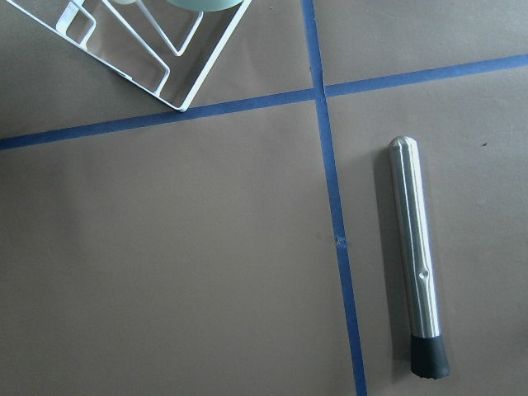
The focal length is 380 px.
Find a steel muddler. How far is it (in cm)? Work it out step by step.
Position in the image: (417, 264)
Edge pixels: (397, 137), (431, 378)
Size in pixels = √((431 − 397)² + (378 − 137)²) = 243 px
Real size ≈ 20.9 cm
Distance = focal length × real size ÷ size in pixels = 380 × 20.9 ÷ 243 = 32.7 cm
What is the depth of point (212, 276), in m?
0.353
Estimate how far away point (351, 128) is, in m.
0.339
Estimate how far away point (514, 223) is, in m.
0.339
